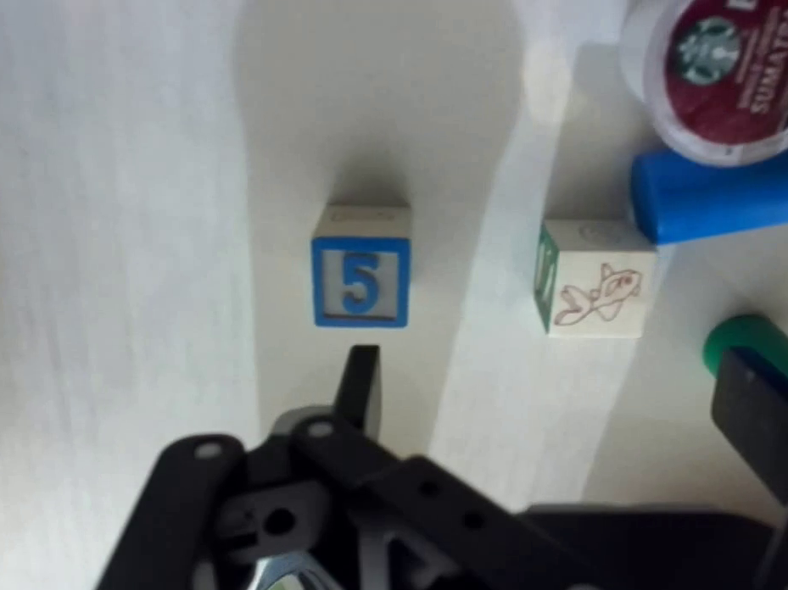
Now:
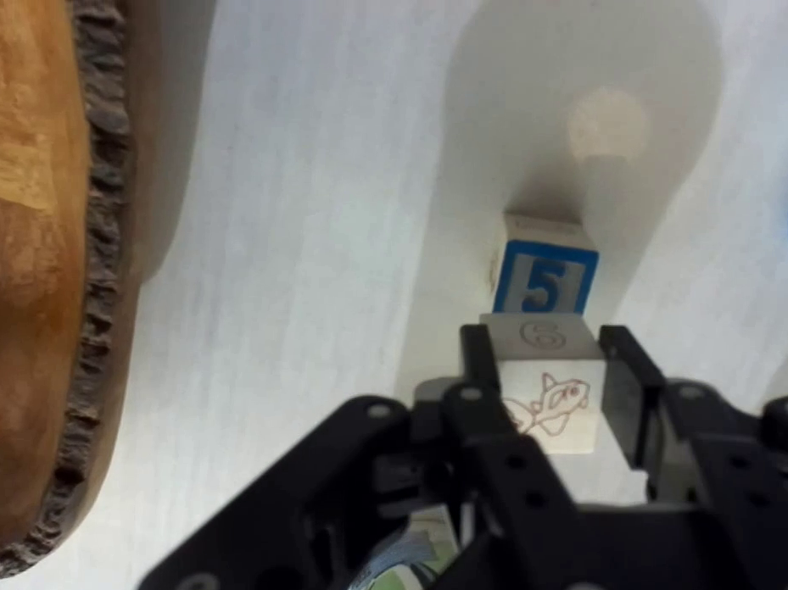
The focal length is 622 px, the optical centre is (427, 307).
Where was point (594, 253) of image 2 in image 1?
[405, 240]
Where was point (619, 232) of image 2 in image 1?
[450, 208]
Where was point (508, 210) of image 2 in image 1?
[331, 201]
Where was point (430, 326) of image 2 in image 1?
[279, 325]
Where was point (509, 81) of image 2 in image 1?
[300, 66]
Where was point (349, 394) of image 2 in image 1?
[213, 406]
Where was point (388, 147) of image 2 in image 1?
[190, 151]
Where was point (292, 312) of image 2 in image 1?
[133, 331]
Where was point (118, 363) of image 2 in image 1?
out of view
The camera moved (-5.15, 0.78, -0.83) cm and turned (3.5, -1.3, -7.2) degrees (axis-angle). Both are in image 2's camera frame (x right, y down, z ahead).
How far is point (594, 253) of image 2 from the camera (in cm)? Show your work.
In image 1: (405, 240)
Lens distortion: small
Without the rotation = (405, 240) rotated by (-3.5, 1.3, 7.2) degrees = (425, 277)
Disparity in x = 425 - 594 = -169 px
Pixels from centre = 425 - 427 = -2 px
Depth = (focal length * move right - pixels from centre * move ahead) / disparity = (622 * (-5.15) - (-2) * (-0.83)) / (-169) = (-3203.3 - 1.66) / (-169) = -3204.96 / (-169) = 19.0 cm
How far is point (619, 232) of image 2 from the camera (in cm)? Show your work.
In image 1: (450, 208)
Lens distortion: small
Without the rotation = (450, 208) rotated by (-3.5, 1.3, 7.2) degrees = (474, 251)
Disparity in x = 474 - 619 = -145 px
Pixels from centre = 474 - 427 = 47 px
Depth = (focal length * move right - pixels from centre * move ahead) / disparity = (622 * (-5.15) - 47 * (-0.83)) / (-145) = (-3203.3 - (-39.01)) / (-145) = -3164.29 / (-145) = 21.8 cm
